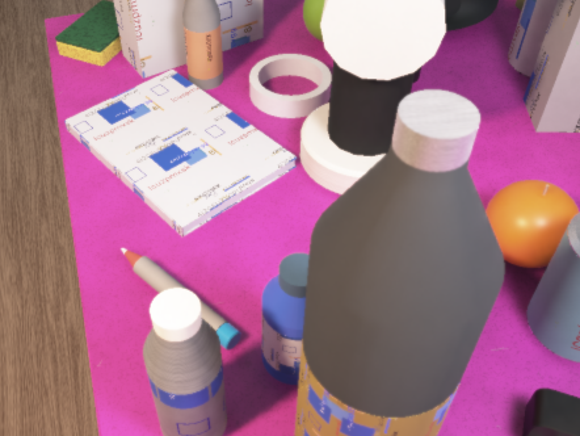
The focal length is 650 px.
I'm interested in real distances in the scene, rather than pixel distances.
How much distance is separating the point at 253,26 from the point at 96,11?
0.703 ft

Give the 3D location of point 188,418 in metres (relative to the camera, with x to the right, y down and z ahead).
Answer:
(-0.069, 0.135, 0.433)

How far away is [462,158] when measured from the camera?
0.249m

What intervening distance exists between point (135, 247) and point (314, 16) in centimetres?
38.9

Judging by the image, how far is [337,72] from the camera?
0.609 metres

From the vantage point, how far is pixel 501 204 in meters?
0.576

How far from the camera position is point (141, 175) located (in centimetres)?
65.6

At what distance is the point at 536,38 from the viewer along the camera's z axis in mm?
774

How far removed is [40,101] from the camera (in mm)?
1981

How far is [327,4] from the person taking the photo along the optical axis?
1.720 feet

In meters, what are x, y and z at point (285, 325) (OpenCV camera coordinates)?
(-0.004, 0.075, 0.458)

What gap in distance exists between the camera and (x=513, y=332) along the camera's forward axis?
0.556 m

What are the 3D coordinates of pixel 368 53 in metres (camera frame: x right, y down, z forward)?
(0.065, -0.138, 0.551)

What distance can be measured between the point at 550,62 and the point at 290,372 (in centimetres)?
44.2

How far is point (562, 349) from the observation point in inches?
20.91
